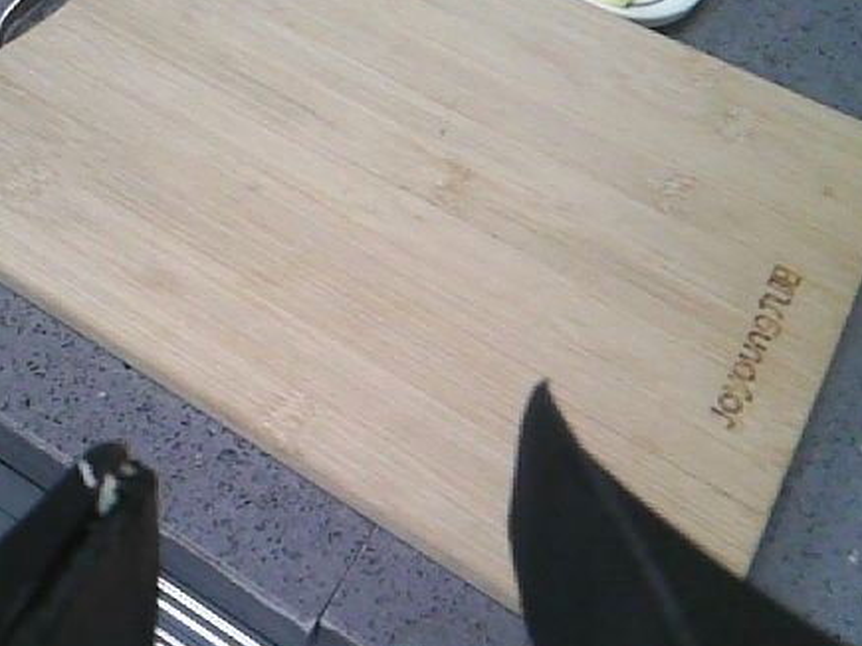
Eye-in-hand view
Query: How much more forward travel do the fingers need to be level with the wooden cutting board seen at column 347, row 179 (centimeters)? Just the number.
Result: 25.7
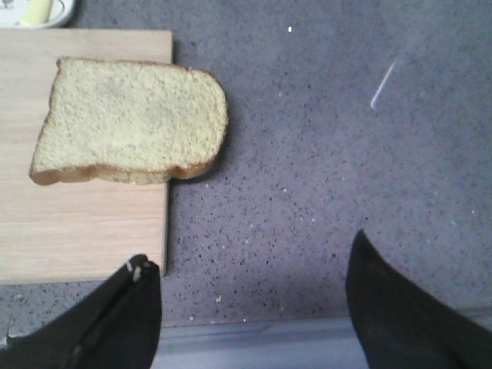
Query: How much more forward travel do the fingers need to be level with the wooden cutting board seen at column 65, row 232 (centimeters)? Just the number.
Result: 14.3
